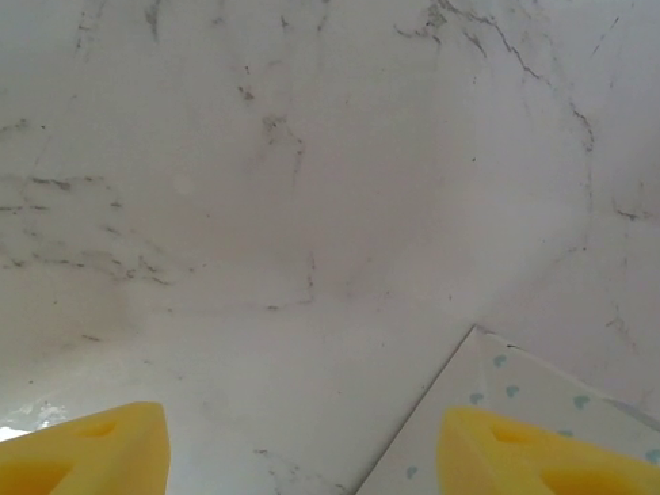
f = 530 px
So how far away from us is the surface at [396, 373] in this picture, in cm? 14.6 cm
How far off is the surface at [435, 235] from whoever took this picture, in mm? 141 mm
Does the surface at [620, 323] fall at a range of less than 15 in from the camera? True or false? true
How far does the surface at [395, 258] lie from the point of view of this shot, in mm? 136 mm
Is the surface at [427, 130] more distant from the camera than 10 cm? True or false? true
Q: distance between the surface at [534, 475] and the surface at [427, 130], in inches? 3.4 in
